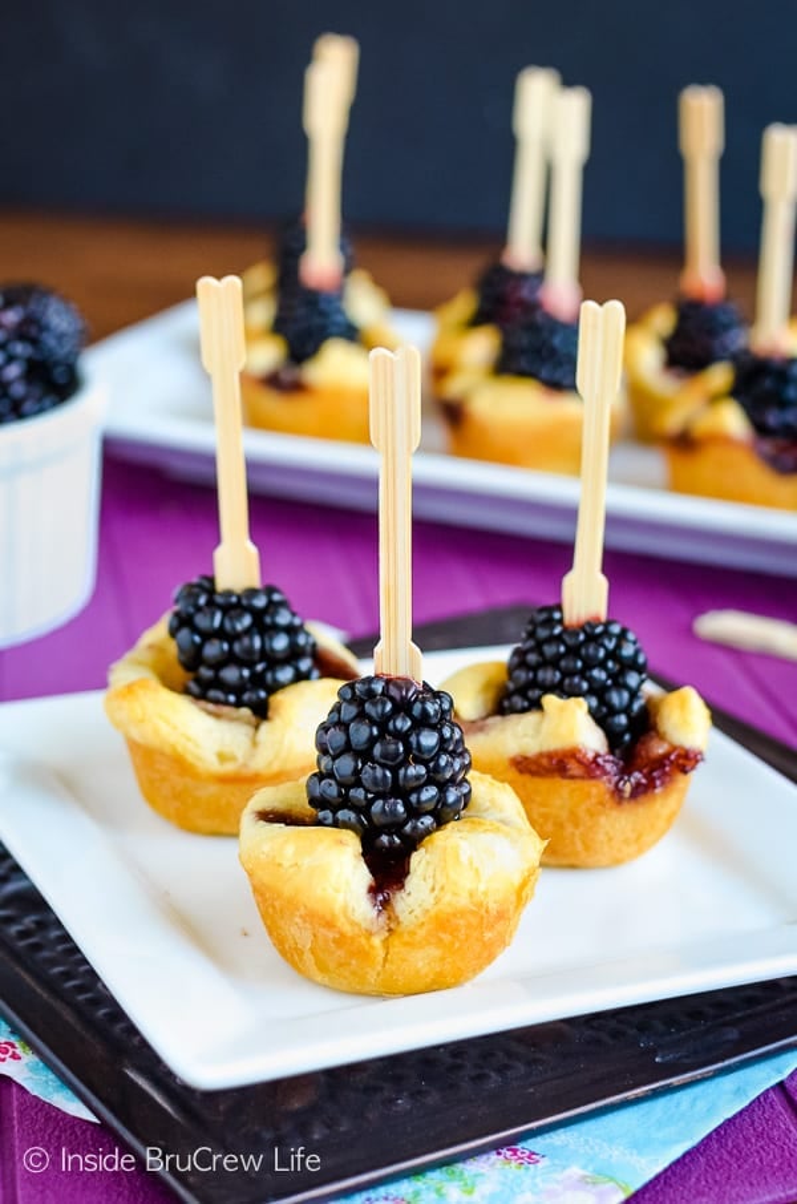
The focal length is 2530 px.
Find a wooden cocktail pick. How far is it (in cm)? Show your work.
Position in the image: (395, 504)
Opposite edges: (395, 352), (400, 677)
Size in pixels = √((400 − 395)² + (677 − 352)²) = 325 px
Physical size ≈ 5.1 cm
Depth = focal length × physical size ÷ size in pixels = 2530 × 5.1 ÷ 325 = 39.7 cm
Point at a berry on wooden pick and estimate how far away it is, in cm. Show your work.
Position in the image: (233, 600)
Opposite edges: (217, 281), (257, 715)
Size in pixels = √((257 − 217)² + (715 − 281)²) = 436 px
Physical size ≈ 7.8 cm
Depth = focal length × physical size ÷ size in pixels = 2530 × 7.8 ÷ 436 = 45.3 cm
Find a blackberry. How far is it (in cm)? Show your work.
Position in the image: (389, 764)
Opposite edges: (384, 859), (395, 678)
Size in pixels = √((395 − 384)² + (859 − 678)²) = 181 px
Physical size ≈ 2.9 cm
Depth = focal length × physical size ÷ size in pixels = 2530 × 2.9 ÷ 181 = 40.5 cm
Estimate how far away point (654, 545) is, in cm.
59.6
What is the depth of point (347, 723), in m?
0.402
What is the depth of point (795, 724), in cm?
52.6
